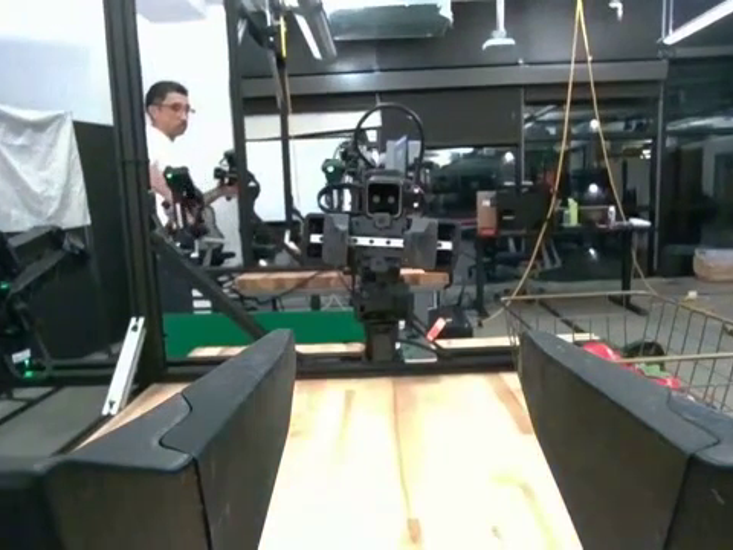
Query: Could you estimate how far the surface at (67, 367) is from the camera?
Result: Roughly 83 cm from the viewpoint.
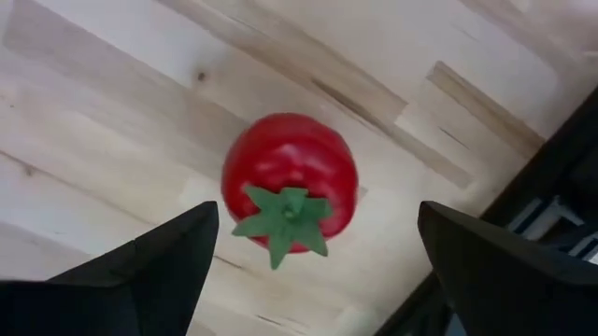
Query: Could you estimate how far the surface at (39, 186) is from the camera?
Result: Roughly 19 cm from the viewpoint.
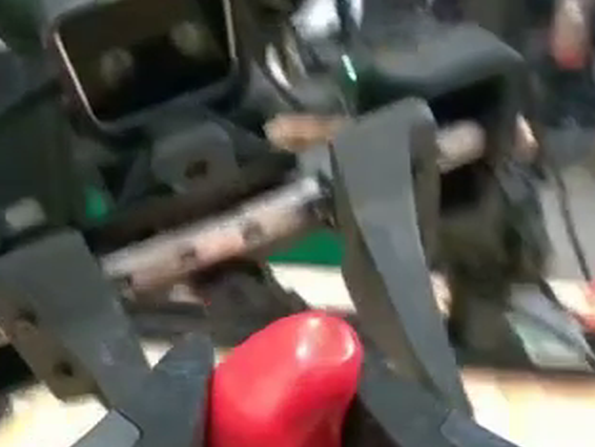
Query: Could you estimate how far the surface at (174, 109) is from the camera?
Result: Roughly 18 cm from the viewpoint.
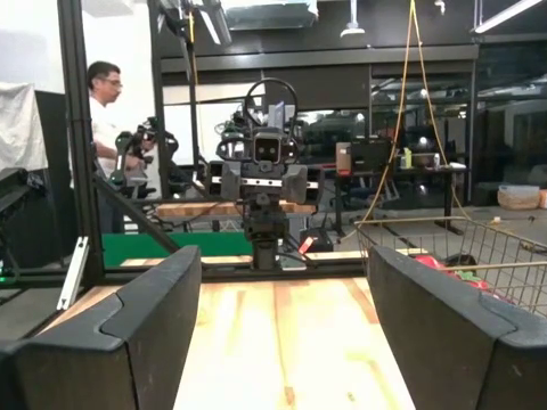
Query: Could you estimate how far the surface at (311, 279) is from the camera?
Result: Roughly 77 cm from the viewpoint.
